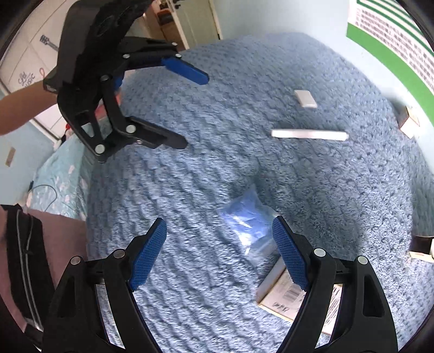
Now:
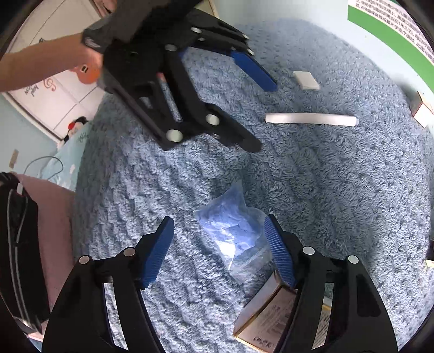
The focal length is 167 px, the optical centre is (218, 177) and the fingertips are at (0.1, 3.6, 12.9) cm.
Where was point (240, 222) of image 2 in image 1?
[256, 216]
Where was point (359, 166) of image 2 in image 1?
[347, 173]
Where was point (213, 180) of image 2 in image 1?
[230, 184]
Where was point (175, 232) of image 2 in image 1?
[198, 227]
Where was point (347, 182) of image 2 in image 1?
[336, 186]
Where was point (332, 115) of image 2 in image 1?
[326, 131]
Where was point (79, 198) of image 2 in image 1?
[94, 199]
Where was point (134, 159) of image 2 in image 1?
[155, 164]
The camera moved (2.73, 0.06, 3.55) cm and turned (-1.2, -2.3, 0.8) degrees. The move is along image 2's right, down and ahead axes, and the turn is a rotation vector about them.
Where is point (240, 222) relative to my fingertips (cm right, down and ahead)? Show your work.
Match in image 1: (256, 216)
Lens distortion: small
With the camera's turn undone = (256, 216) rotated by (1.2, 2.3, -0.8) degrees = (263, 212)
Disparity in x = 263 - 240 = 23 px
Pixels from centre = 263 - 218 = 45 px
Depth = (focal length * move right - pixels from centre * move ahead) / disparity = (167 * 2.73 - 45 * 3.55) / 23 = (455.91 - 159.75) / 23 = 296.16 / 23 = 12.9 cm
Right of the camera = (x - centre x) * depth / focal length = (240 - 218) * 12.9 / 167 = 1.7 cm
Down from the camera = (y - centre y) * depth / focal length = (222 - 177) * 12.9 / 167 = 3.5 cm
Offset = (right, down, depth) - fingertips = (1.7, 3.5, 12.9) - (0.1, 3.6, 12.9) = (1.6, -0.1, 0.0) cm
Would closing now pinch that exact spot? yes
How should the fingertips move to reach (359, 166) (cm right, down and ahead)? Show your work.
Match in image 1: (347, 173)
Lens distortion: too large to triangulate
Estimated depth ~ 12.6 cm
Right of the camera ~ 14.6 cm
Down from the camera ~ -1.2 cm
Offset = (right, down, depth) - fingertips = (14.6, -1.2, 12.6) - (0.1, 3.6, 12.9) = (14.5, -4.8, -0.3) cm
Would closing now pinch that exact spot? no
